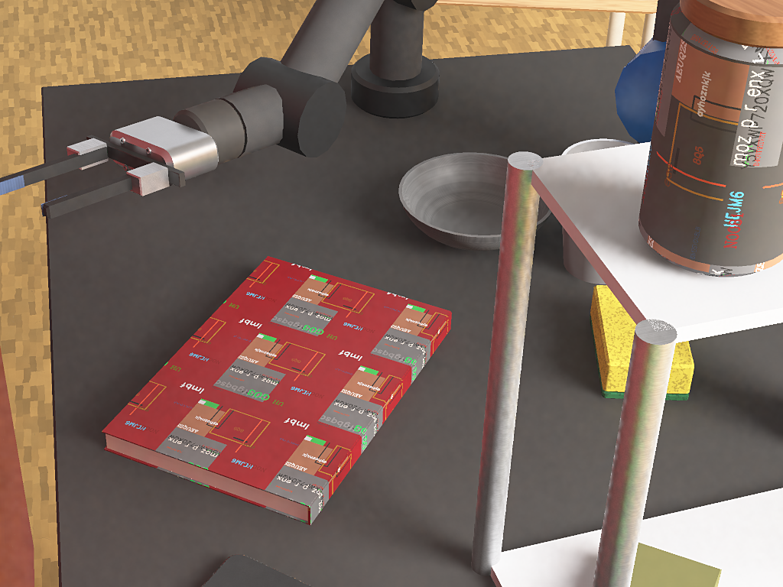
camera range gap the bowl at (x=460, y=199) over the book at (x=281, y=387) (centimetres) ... 23.9
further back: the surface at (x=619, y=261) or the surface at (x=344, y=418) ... surface at (x=344, y=418)
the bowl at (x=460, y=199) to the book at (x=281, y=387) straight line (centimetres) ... 32.1
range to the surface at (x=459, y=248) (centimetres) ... 125.2
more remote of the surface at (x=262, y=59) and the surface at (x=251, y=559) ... surface at (x=262, y=59)
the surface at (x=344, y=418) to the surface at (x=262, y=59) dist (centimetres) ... 36.1
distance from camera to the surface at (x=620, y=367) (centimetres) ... 109.6
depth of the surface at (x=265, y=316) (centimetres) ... 115.5
